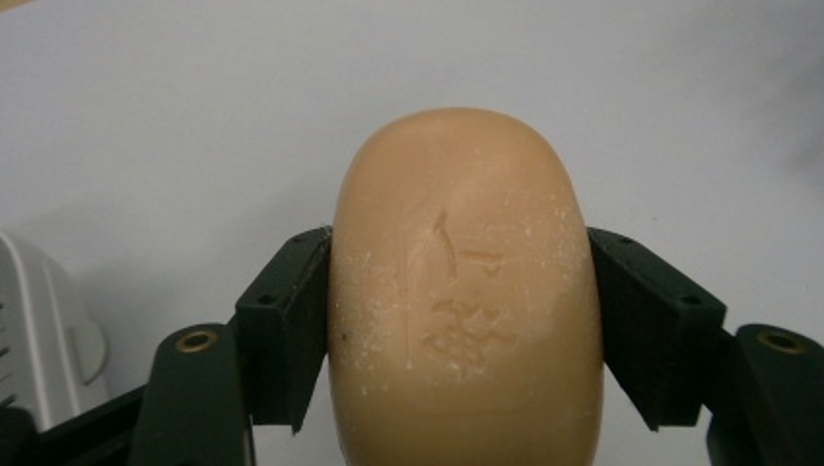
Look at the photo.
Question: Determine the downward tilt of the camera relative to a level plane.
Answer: roughly 63°

